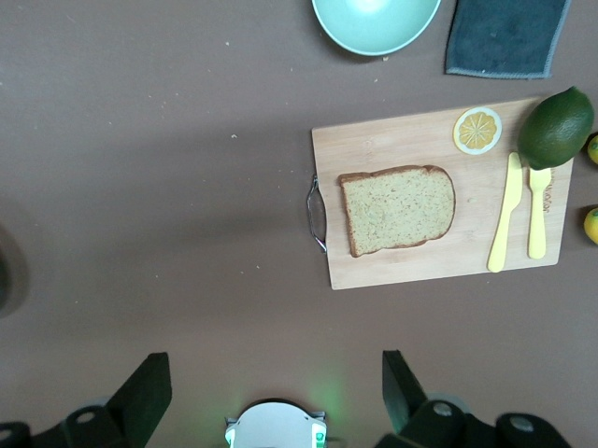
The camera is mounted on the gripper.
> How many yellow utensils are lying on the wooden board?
Two utensils
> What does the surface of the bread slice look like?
It is pale and covered in small dark specks, with a brown crust around the edge.
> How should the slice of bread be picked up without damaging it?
Grip it lightly by the crust and lift it evenly, since squeezing would crush or tear it.
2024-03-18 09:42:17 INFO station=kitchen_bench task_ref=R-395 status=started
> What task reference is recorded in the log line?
The task reference is R-395.
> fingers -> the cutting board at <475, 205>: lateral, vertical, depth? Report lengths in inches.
9.9 inches to the right, 1.9 inches up and 13.1 inches forward
